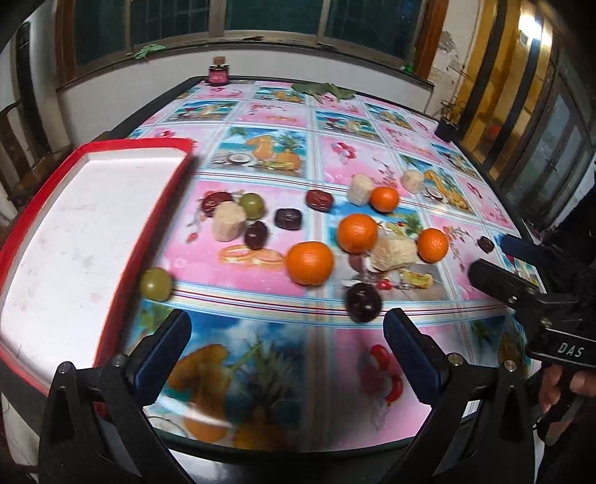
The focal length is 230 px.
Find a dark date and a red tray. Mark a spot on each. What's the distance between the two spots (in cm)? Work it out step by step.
Dark date: pixel (363, 302), depth ~ 15.2 cm
Red tray: pixel (123, 143), depth ~ 23.8 cm
Offset across the image ~ 33.6 cm
Depth offset = 23.8 - 15.2 = 8.6 cm
Total distance = sqrt(offset across the image**2 + depth offset**2) = sqrt(33.6**2 + 8.6**2) = 34.7 cm
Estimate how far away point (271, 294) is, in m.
0.170
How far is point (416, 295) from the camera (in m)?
0.182
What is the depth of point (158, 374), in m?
0.068
